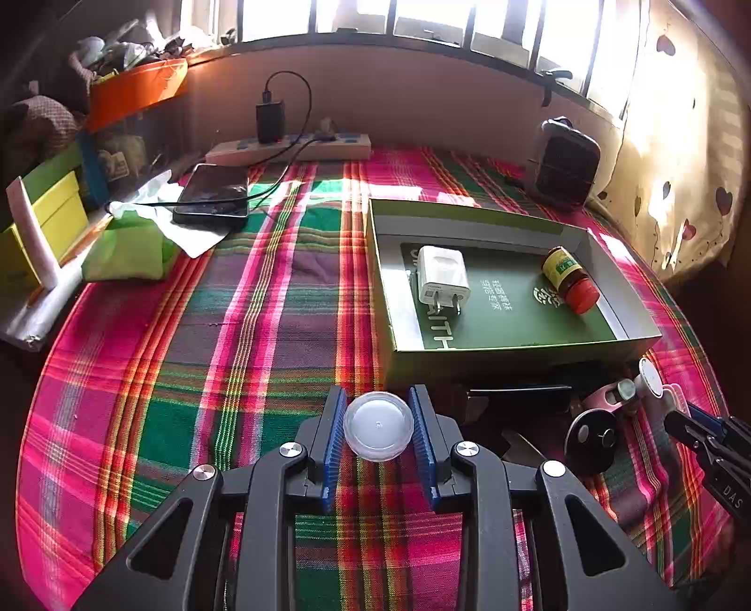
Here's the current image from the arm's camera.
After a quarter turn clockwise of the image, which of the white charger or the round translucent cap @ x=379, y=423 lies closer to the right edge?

The white charger.

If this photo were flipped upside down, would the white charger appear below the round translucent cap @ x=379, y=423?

Yes.

